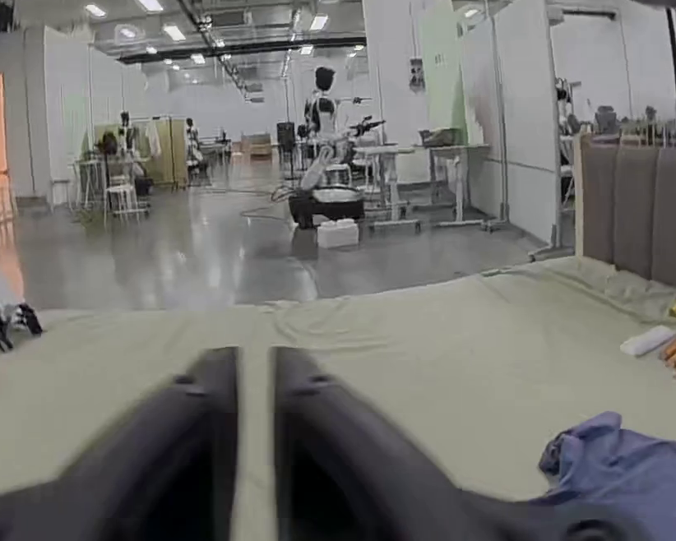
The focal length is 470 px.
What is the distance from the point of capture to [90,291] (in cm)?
292.6

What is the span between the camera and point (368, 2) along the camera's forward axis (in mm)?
5660

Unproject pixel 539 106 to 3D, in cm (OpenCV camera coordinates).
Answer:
(143.4, -104.6, 294.1)

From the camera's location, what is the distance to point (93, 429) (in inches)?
27.59

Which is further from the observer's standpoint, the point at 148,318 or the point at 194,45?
the point at 194,45

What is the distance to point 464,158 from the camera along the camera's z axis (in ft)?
14.85

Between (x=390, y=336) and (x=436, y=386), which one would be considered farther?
(x=390, y=336)

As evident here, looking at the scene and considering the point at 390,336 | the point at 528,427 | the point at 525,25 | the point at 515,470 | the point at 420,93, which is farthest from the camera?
the point at 420,93

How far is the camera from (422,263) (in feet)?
10.69

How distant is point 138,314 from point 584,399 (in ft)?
3.56

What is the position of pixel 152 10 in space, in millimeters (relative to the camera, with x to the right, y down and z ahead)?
(-3009, -4228, 6367)

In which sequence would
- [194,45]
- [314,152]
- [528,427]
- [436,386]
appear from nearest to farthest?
[528,427], [436,386], [314,152], [194,45]

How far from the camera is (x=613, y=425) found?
2.022 feet

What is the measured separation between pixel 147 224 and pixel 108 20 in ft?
13.51

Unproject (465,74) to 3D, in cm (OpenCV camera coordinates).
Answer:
(130.3, -182.4, 417.3)

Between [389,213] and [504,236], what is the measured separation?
1.25 meters

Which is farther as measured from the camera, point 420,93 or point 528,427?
point 420,93

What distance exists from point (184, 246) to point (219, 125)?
362.6 cm

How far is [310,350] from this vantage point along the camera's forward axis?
3.337 ft

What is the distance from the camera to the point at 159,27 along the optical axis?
661.2 centimetres

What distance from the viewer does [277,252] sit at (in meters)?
3.88

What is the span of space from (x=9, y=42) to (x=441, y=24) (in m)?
6.35

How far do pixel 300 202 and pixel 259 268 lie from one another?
3.814ft
